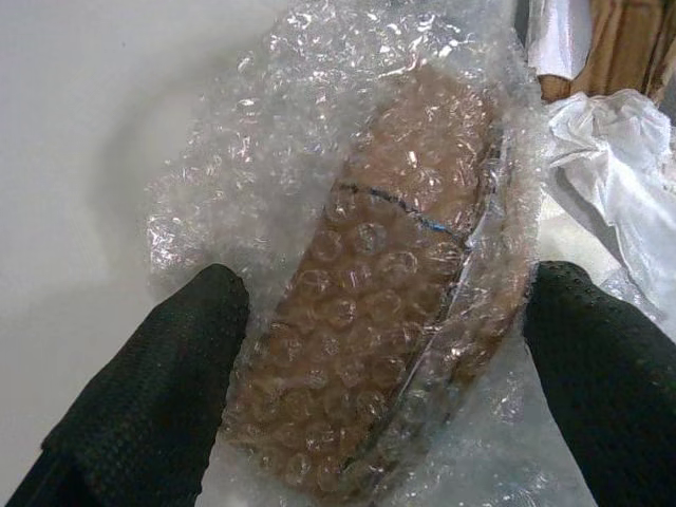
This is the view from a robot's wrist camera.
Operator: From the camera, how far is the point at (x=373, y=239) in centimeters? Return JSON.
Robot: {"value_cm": 8.4}
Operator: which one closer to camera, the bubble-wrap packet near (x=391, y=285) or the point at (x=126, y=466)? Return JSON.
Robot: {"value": "point at (x=126, y=466)"}
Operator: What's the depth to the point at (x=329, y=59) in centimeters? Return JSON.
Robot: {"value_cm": 10.0}
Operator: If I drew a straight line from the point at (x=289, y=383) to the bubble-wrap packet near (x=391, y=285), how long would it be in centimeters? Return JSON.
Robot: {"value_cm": 2.9}
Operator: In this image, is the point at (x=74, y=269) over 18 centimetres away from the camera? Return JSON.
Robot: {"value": false}
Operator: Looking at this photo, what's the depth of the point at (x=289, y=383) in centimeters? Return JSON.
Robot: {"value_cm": 8.7}
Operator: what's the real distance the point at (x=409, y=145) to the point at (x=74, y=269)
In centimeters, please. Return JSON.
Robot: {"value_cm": 9.5}
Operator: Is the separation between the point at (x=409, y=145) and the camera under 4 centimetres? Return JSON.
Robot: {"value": false}
